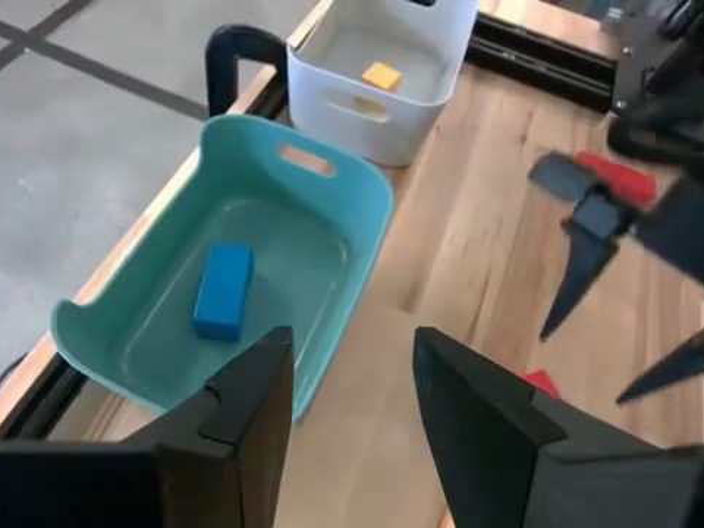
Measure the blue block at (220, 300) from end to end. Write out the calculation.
True span ≈ 6.5 cm
Endpoints: (213, 339), (230, 245)
Span in pixels = √((230 − 213)² + (339 − 245)²) = 96 px
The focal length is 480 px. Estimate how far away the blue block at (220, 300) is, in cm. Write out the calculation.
Distance = focal length × true span ÷ span in pixels = 480 × 6.5 ÷ 96 = 32.5 cm
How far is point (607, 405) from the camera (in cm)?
33.9
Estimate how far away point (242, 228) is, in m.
0.375
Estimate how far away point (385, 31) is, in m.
0.509
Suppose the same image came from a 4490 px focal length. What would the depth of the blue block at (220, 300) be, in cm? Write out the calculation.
Distance = focal length × true span ÷ span in pixels = 4490 × 6.5 ÷ 96 = 304.0 cm
